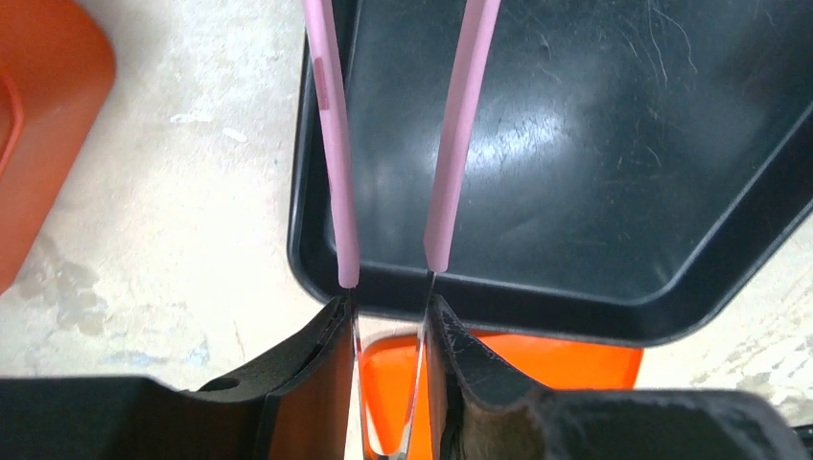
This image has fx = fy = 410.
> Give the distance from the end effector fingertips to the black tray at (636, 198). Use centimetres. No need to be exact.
It's 15cm.
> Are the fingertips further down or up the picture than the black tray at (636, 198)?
The fingertips are further down in the picture.
